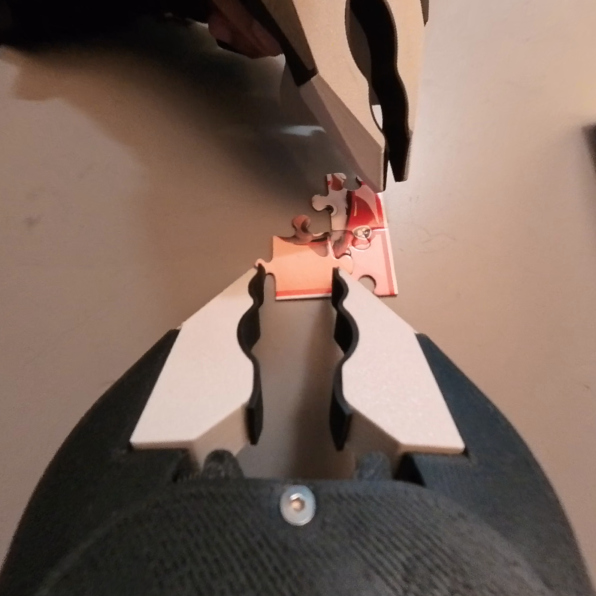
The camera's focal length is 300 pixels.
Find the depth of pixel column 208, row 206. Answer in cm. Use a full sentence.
Pixel column 208, row 206 appears at a camera distance of 17.9 cm.
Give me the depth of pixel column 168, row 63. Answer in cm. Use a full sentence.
The camera depth at pixel column 168, row 63 is 21.0 cm.
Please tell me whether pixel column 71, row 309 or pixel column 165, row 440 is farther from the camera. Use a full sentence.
Between pixel column 71, row 309 and pixel column 165, row 440, the more distant from the lens is pixel column 71, row 309.
